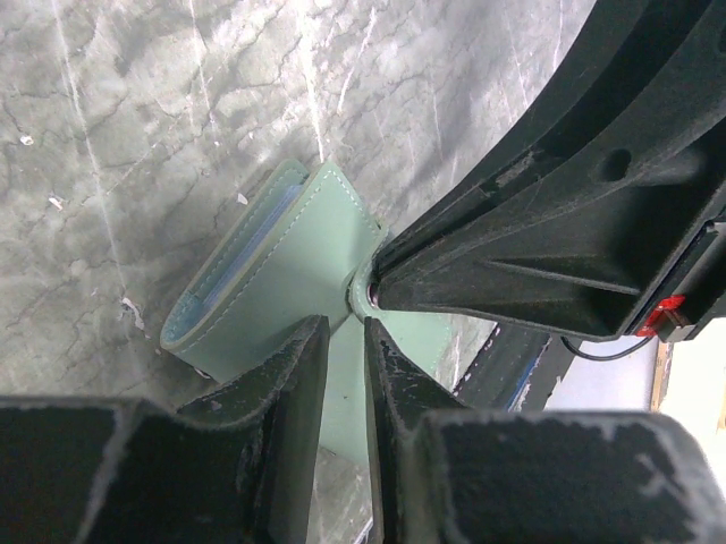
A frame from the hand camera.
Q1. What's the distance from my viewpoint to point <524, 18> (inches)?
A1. Looks like 10.4 in.

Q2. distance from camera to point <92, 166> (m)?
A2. 0.114 m from the camera.

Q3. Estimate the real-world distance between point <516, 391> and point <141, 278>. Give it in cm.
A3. Somewhere around 26.6 cm.

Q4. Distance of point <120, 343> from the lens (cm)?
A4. Point <120, 343> sits about 12.5 cm away.

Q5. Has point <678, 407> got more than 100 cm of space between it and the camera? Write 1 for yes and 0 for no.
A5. 0

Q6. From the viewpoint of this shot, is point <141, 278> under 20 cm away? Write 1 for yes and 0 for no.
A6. 1

